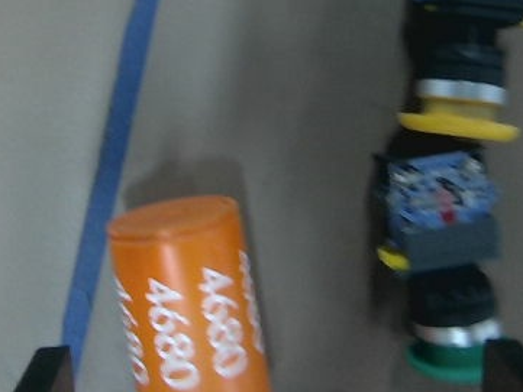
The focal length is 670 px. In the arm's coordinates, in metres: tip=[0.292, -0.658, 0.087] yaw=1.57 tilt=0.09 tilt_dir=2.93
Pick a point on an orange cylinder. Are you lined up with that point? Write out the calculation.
Orange cylinder: at (181, 266)
Where the gripper would land: (254, 281)
Error right in the image ≈ -0.023 m
Error up in the image ≈ 0.009 m
Image right, in the arm's axes = (cos(yaw), sin(yaw)) = (cos(1.57), sin(1.57)) = (0.001, 1.000)
Image up, in the arm's axes = (-sin(yaw), cos(yaw)) = (-1.000, 0.001)
Move = error right · image right + error up · image up = -0.023 · (0.001, 1.000) + 0.009 · (-1.000, 0.001) = (-0.009, -0.023) m
Target = tip + move = (0.292, -0.658) + (-0.009, -0.023) = (0.283, -0.681) m
Distance to move = √((-0.009)² + (-0.023)²) = 0.025 m
Lined up (within 0.02 m)? 0.025 ≥ 0.02, so no
